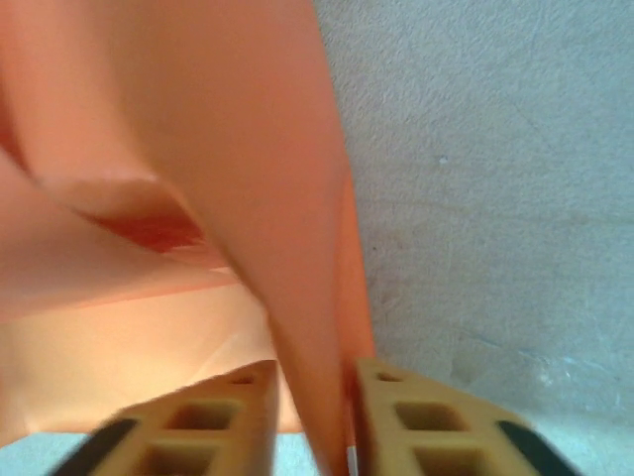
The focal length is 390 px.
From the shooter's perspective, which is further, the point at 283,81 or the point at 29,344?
the point at 29,344

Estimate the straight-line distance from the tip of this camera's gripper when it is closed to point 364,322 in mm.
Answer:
17

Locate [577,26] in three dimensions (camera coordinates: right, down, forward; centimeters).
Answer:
(5.0, -4.0, 7.4)

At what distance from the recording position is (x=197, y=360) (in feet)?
0.385

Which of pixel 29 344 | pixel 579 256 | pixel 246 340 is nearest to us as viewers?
pixel 579 256

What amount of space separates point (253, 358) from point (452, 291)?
58mm

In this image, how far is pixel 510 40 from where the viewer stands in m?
0.078

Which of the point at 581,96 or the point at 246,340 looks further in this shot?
the point at 246,340

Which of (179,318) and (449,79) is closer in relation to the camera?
(449,79)

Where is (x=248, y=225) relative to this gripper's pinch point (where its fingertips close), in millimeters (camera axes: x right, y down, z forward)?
(-17, -36, 5)

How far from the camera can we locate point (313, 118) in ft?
0.296

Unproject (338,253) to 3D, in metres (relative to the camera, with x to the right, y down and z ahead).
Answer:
(0.006, 0.004, 0.094)

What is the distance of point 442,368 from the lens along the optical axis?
0.096m

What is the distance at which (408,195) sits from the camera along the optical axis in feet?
0.295

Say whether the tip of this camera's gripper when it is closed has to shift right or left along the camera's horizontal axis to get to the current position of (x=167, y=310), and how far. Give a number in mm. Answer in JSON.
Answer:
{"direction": "left", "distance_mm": 44}

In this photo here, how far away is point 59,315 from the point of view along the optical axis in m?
0.130

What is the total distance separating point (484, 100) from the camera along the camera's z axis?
0.267ft

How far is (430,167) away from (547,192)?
0.081 ft

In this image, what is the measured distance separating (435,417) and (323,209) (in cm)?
4.9

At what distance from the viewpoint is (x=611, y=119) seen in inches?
2.97

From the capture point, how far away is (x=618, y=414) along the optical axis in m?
0.086

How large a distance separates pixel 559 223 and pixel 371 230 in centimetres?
4.0

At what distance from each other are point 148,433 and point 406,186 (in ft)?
0.229

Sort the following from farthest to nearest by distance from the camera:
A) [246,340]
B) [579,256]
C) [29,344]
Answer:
[29,344] > [246,340] > [579,256]

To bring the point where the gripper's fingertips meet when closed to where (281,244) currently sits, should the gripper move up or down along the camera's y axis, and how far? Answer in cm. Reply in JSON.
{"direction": "up", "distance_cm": 3.2}

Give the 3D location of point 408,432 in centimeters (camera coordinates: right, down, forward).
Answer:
(1.5, 3.1, 6.1)
